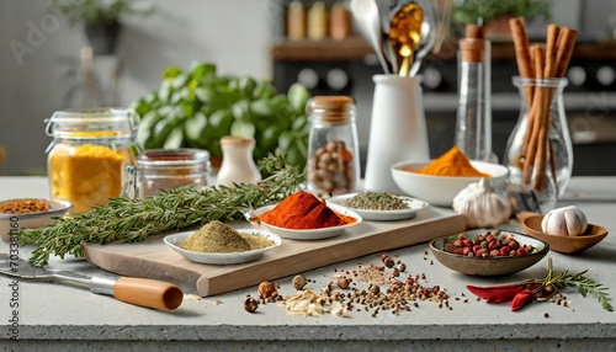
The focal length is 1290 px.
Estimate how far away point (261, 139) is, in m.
1.880
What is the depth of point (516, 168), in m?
1.653
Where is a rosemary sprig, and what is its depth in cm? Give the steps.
Position in the image: (160, 214)
Opposite edges: (22, 244), (301, 177)
Size in pixels = √((301 − 22)² + (244 − 177)²) = 287 px
Physical size ≈ 31.8 cm
Depth = focal length × physical size ÷ size in pixels = 1290 × 31.8 ÷ 287 = 142.9 cm
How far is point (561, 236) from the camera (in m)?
1.400
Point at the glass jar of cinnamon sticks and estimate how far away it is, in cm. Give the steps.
Position in the image: (541, 116)
Opposite edges: (541, 209), (548, 25)
Size in pixels = √((548 − 541)² + (209 − 25)²) = 184 px
Physical size ≈ 23.4 cm
Depth = focal length × physical size ÷ size in pixels = 1290 × 23.4 ÷ 184 = 164.1 cm
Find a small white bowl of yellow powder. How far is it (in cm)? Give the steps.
Position in the image: (222, 244)
Opposite edges: (166, 244), (281, 243)
Size in pixels = √((281 − 166)² + (244 − 243)²) = 115 px
Physical size ≈ 11.8 cm
Depth = focal length × physical size ÷ size in pixels = 1290 × 11.8 ÷ 115 = 132.4 cm
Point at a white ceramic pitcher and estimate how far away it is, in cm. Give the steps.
Position in the image: (394, 129)
Opposite edges: (385, 191), (404, 76)
Size in pixels = √((404 − 385)² + (191 − 76)²) = 117 px
Physical size ≈ 15.4 cm
Depth = focal length × physical size ÷ size in pixels = 1290 × 15.4 ÷ 117 = 169.8 cm
